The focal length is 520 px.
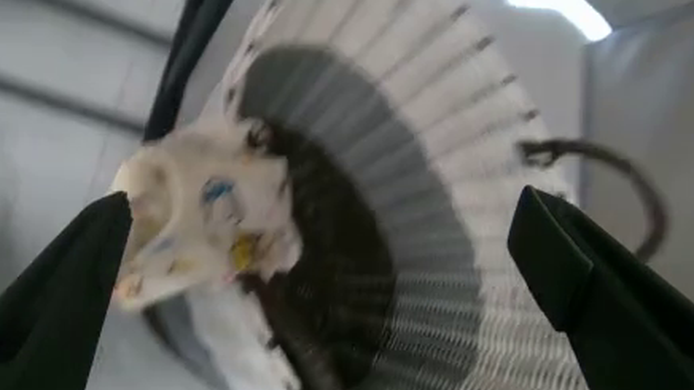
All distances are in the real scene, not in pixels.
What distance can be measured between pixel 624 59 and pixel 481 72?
0.882 metres

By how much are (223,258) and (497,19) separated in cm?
101.2

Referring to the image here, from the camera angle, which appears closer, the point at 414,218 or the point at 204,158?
the point at 204,158

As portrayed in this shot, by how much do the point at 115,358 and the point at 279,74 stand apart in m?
0.439

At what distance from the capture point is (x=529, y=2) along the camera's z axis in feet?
3.747

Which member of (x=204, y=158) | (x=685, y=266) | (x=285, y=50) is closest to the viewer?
(x=204, y=158)

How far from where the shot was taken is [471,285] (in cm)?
60.2

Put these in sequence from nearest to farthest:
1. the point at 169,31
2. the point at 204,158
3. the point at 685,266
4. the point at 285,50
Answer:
the point at 204,158
the point at 285,50
the point at 169,31
the point at 685,266

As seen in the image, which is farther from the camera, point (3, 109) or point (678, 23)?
point (678, 23)

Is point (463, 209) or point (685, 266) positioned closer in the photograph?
point (463, 209)

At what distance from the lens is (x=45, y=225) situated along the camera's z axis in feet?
2.148

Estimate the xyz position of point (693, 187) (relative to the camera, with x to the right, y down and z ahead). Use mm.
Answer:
(633, -13, 1026)

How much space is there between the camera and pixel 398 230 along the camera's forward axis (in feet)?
2.224

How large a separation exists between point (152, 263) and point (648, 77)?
46.10 inches

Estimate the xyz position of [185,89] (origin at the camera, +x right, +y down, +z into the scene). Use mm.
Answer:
(-245, -159, 762)

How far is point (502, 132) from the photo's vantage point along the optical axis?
0.491m

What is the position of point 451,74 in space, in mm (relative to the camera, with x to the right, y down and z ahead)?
(94, -111, 495)

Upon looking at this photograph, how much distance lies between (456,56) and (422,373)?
0.364 meters

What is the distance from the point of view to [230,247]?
0.259m

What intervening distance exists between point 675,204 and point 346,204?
0.701m

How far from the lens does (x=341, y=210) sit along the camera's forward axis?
2.340 feet

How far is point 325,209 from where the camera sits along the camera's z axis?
0.714m

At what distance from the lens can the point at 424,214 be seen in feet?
2.066
